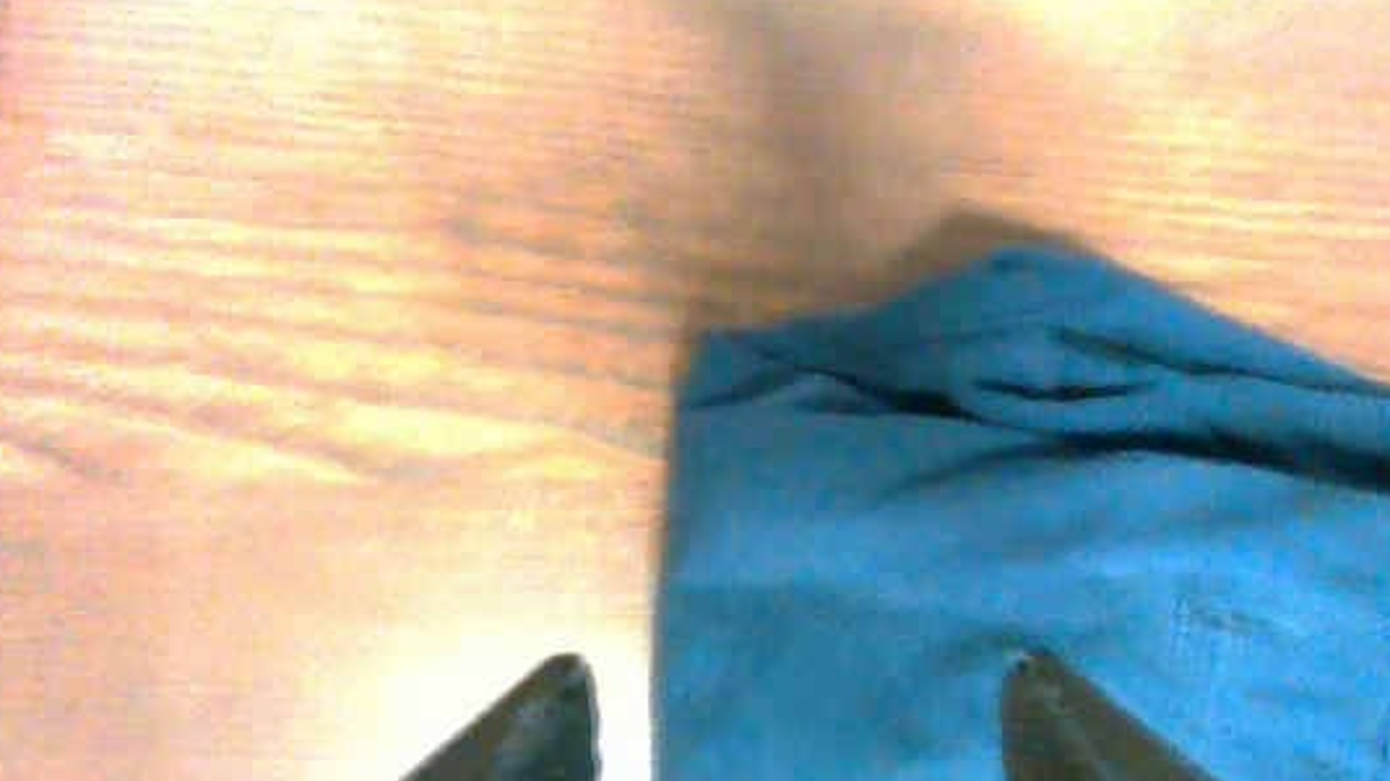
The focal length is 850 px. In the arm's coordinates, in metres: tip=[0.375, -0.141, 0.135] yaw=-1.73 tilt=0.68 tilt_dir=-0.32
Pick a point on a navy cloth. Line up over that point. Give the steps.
Navy cloth: at (1016, 462)
Where the gripper would land: (727, 630)
Gap right in the picture ≈ 0.083 m
Gap up in the picture ≈ 0.048 m
Picture right, in the arm's axes = (cos(yaw), sin(yaw)) = (cos(-1.73), sin(-1.73)) = (-0.159, -0.987)
Picture up, in the arm's axes = (-sin(yaw), cos(yaw)) = (0.987, -0.159)
Move = gap right × picture right + gap up × picture up = 0.083 × (-0.159, -0.987) + 0.048 × (0.987, -0.159) = (0.034, -0.090) m
Target = tip + move = (0.375, -0.141) + (0.034, -0.090) = (0.409, -0.231) m
Distance to move = √(0.034² + (-0.090)²) = 0.096 m
Lined up before moving (within 0.02 m)? 0.096 ≥ 0.02, so no
